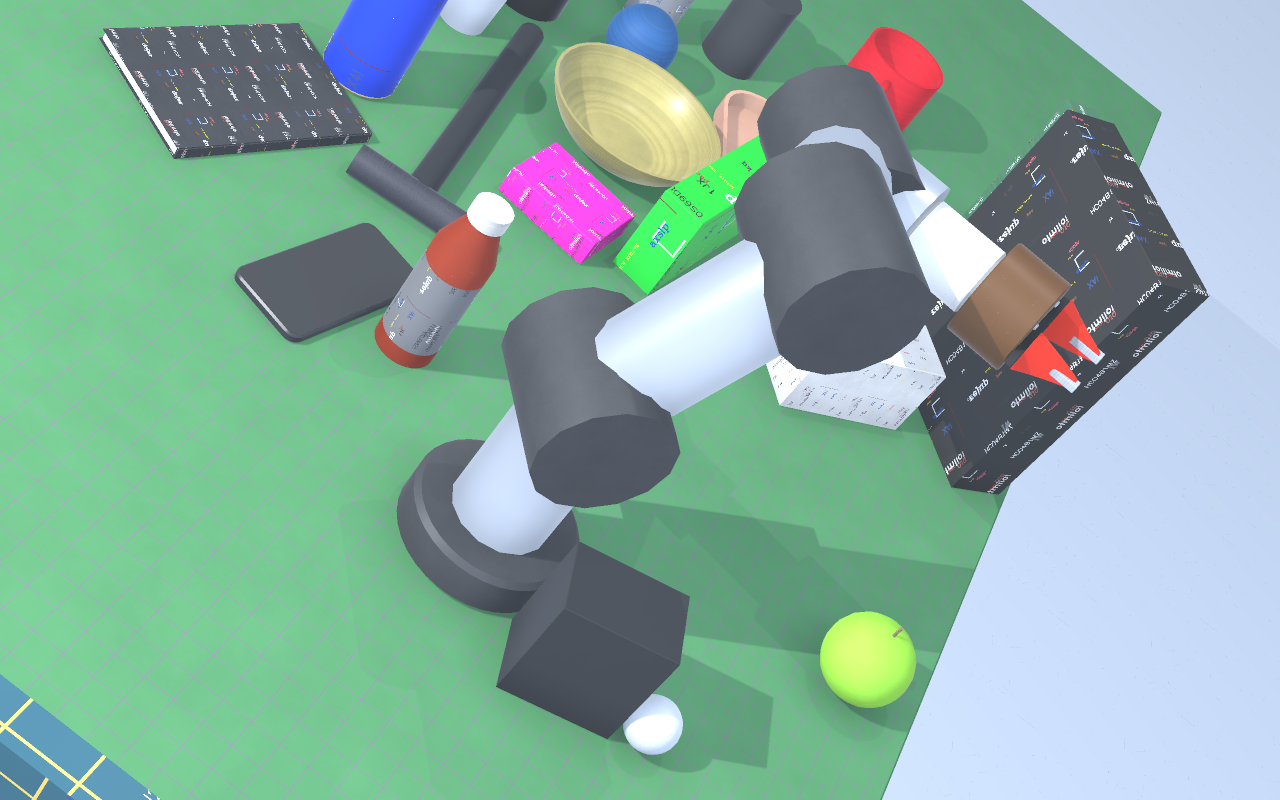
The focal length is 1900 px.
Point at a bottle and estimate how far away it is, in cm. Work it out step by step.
Pixel: (444, 283)
Opposite edges: (419, 260), (474, 297)
Apparent span = √((474 - 419)² + (297 - 260)²) = 66 px
True span ≈ 4.6 cm
Distance = focal length · true span / apparent span = 1900 · 4.6 / 66 = 132.4 cm
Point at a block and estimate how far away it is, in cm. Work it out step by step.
Pixel: (594, 641)
Opposite edges: (559, 716), (632, 568)
Apparent span = √((632 - 559)² + (716 - 568)²) = 165 px
True span ≈ 11.1 cm
Distance = focal length · true span / apparent span = 1900 · 11.1 / 165 = 127.8 cm
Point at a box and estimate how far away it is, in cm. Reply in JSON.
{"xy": [1113, 291], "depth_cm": 151.7}
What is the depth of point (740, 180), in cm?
161.1
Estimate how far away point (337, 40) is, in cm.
154.1
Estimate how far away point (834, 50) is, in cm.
204.5
